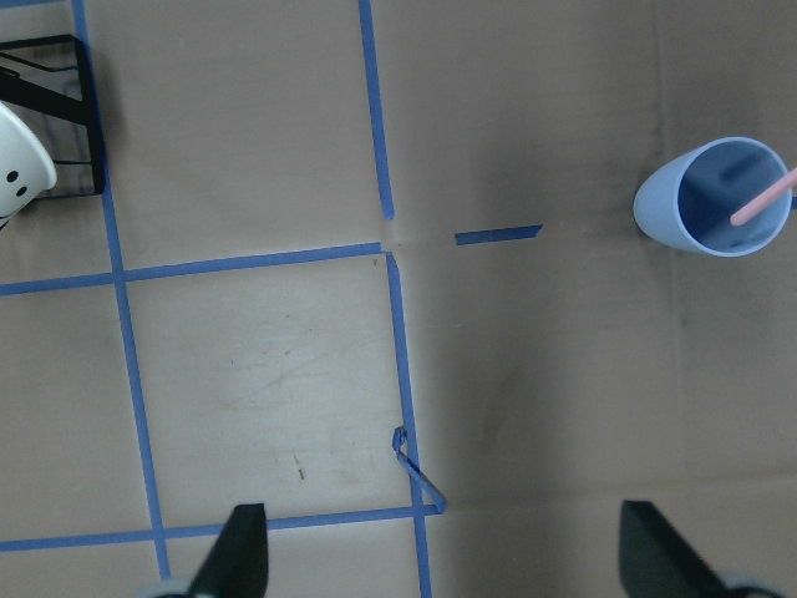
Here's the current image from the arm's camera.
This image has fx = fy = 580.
### Starting from the current fingertip position, how should the arm move in the gripper frame to reach the cup located at [710, 198]? Tell me briefly.
Should be 23.5 centimetres right, 10.7 centimetres up and 31.2 centimetres forward.

